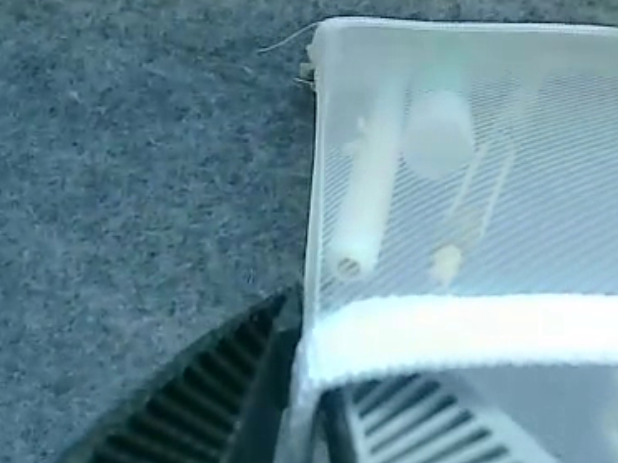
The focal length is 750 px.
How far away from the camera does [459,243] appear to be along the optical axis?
0.779ft

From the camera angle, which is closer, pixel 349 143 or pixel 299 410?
pixel 299 410

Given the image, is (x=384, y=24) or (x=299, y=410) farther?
(x=384, y=24)

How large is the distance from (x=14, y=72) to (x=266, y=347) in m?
0.219

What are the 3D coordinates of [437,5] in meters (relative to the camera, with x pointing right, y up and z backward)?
(0.050, 0.088, -0.288)

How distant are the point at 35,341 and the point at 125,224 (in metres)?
0.051

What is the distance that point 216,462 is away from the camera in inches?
3.68

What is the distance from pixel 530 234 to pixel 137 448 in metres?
0.172

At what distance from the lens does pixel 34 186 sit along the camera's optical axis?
282mm

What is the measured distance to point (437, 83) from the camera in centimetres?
26.4

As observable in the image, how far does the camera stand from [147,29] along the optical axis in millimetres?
292

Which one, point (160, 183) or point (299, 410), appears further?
point (160, 183)

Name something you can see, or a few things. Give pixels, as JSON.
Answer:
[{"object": "mesh pouch", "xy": [592, 196]}]

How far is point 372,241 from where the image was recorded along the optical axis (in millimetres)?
237

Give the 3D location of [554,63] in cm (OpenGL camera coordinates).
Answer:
(8.9, 6.1, -26.9)

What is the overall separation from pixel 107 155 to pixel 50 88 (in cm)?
3.6

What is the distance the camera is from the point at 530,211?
0.791 ft

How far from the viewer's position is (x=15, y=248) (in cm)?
27.8
